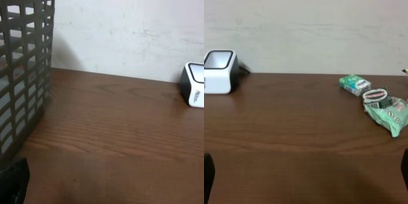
- the scanner at pixel <200, 85>/point <121, 150> closer to camera: Point <121, 150>.
- dist point <32, 18> to the scanner at pixel <200, 85>: 40 centimetres.
- Euclidean distance point <12, 138> to point <32, 188>: 8 centimetres.
